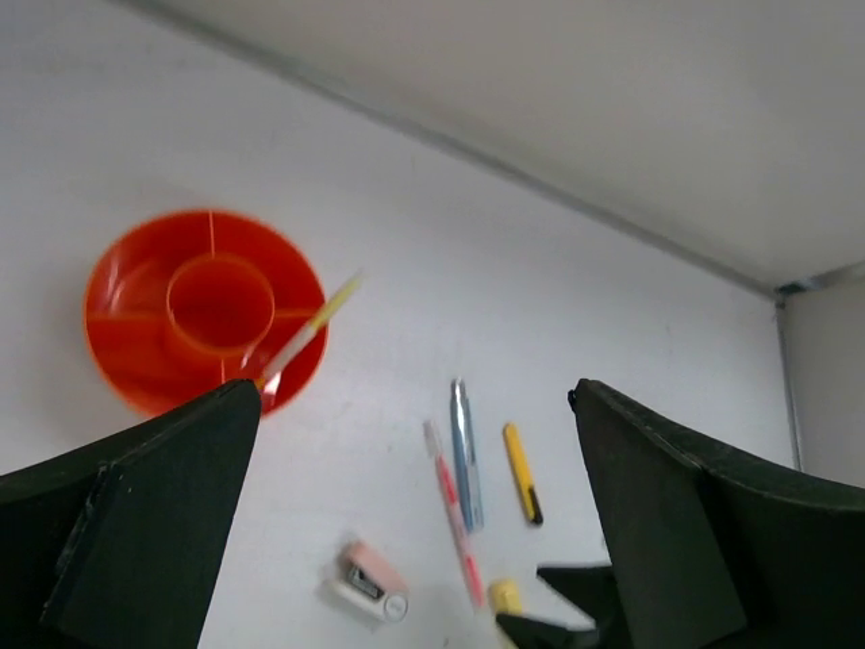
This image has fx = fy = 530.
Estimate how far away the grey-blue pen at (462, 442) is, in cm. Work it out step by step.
Actual size ≈ 14.0 cm
Endpoints: (454, 381), (475, 531)
Size in the image = √((475 − 454)² + (531 − 381)²) = 151 px
Depth = focal length × actual size / size in the image = 530 × 14.0 / 151 = 49.1 cm
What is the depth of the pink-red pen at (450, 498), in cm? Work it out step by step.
Actual size ≈ 17.3 cm
Endpoints: (428, 420), (481, 606)
Size in the image = √((481 − 428)² + (606 − 420)²) = 193 px
Depth = focal length × actual size / size in the image = 530 × 17.3 / 193 = 47.5 cm
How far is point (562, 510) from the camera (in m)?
0.55
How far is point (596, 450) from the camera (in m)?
0.13
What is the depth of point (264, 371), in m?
0.37
